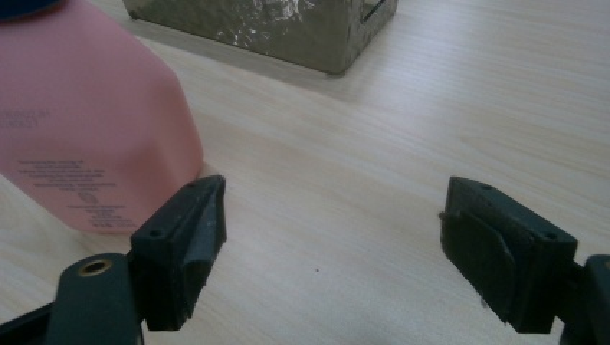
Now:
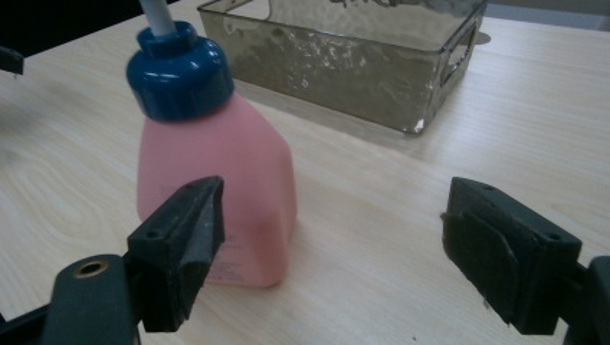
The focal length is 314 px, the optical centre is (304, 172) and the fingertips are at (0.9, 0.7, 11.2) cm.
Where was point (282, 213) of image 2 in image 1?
[167, 148]
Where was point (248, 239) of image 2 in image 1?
[122, 175]
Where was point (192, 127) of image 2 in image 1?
[15, 30]
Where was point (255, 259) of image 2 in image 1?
[138, 199]
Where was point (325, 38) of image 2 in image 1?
out of view
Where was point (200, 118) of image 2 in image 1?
[24, 19]
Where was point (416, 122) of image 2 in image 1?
[338, 62]
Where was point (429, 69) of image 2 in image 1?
[344, 4]
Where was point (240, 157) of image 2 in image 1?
[94, 75]
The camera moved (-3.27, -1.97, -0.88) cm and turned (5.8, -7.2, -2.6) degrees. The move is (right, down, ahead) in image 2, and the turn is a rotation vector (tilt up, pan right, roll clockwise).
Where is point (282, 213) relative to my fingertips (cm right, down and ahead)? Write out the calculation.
Same point in image 1: (167, 148)
Lens distortion: small
Corrected for the turn = (167, 148) rotated by (-5.8, 7.2, 2.6) degrees = (213, 175)
Parallax in x = 213 - 282 = -69 px
Pixels from centre = 213 - 304 = -91 px
Depth = (focal length · move right - pixels from centre · move ahead) / parallax = (314 · (-3.27) - (-91) · (-0.88)) / (-69) = (-1026.78 - 80.08) / (-69) = -1106.86 / (-69) = 16.0 cm
Right of the camera = (x - centre x) · depth / focal length = (282 - 304) · 16.0 / 314 = -1.1 cm
Down from the camera = (y - centre y) · depth / focal length = (213 - 172) · 16.0 / 314 = 2.1 cm
From the fingertips = (right, down, depth) - fingertips = (-1.1, 2.1, 16.0) - (0.9, 0.7, 11.2) = (-2.0, 1.4, 4.8) cm
Between the fingers? no
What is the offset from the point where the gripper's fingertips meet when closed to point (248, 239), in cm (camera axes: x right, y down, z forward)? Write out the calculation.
Same point in image 1: (122, 175)
Lens distortion: small
Corrected for the turn = (122, 175) rotated by (-5.8, 7.2, 2.6) degrees = (170, 199)
Parallax in x = 170 - 248 = -78 px
Pixels from centre = 170 - 304 = -134 px
Depth = (focal length · move right - pixels from centre · move ahead) / parallax = (314 · (-3.27) - (-134) · (-0.88)) / (-78) = (-1026.78 - 117.92) / (-78) = -1144.7 / (-78) = 14.7 cm
Right of the camera = (x - centre x) · depth / focal length = (248 - 304) · 14.7 / 314 = -2.6 cm
Down from the camera = (y - centre y) · depth / focal length = (239 - 172) · 14.7 / 314 = 3.1 cm
From the fingertips = (right, down, depth) - fingertips = (-2.6, 3.1, 14.7) - (0.9, 0.7, 11.2) = (-3.5, 2.4, 3.5) cm
Between the fingers? no
